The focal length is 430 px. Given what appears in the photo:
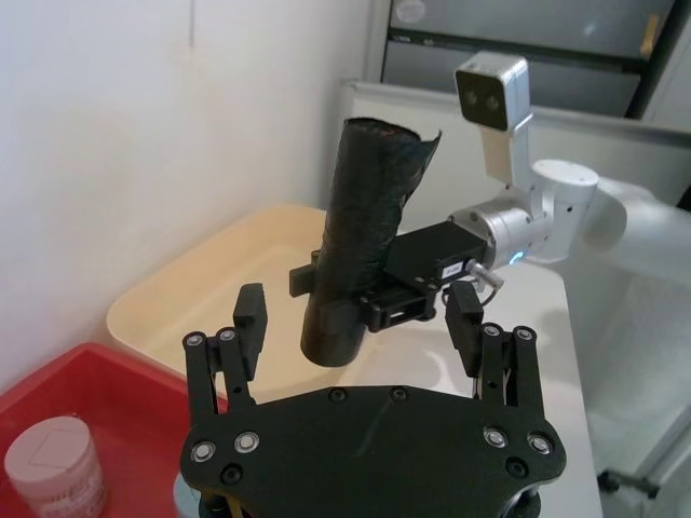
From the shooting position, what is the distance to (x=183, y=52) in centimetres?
46.4

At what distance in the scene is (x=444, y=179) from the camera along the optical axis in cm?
104.4

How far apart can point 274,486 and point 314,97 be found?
864mm

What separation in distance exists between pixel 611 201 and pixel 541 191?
0.076 metres

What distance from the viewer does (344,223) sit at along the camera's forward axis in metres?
0.231

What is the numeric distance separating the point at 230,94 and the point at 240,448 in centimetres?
55.3

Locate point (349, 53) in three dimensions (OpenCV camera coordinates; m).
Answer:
(0.011, -0.489, 1.002)

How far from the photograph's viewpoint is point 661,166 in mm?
934

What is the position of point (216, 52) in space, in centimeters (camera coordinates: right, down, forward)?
(-15.8, -25.6, 52.0)

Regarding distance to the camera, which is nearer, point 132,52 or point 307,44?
point 132,52

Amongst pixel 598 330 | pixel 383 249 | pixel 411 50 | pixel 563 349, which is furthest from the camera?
pixel 411 50

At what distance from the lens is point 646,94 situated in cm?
105.8

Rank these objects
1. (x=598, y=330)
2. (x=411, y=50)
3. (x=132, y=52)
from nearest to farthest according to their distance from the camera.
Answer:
(x=132, y=52) < (x=598, y=330) < (x=411, y=50)

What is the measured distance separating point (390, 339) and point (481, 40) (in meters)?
0.966

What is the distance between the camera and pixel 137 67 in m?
0.408

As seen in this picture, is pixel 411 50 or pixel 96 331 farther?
pixel 411 50

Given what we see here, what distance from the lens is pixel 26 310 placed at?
0.352m

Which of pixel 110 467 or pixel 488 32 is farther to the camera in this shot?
pixel 488 32

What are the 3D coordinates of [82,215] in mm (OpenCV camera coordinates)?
(-240, -41, 386)

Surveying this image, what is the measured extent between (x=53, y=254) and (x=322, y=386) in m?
0.305

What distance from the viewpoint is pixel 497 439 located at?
0.361 feet

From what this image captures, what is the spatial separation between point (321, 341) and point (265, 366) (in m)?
0.260

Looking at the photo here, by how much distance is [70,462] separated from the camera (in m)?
0.294
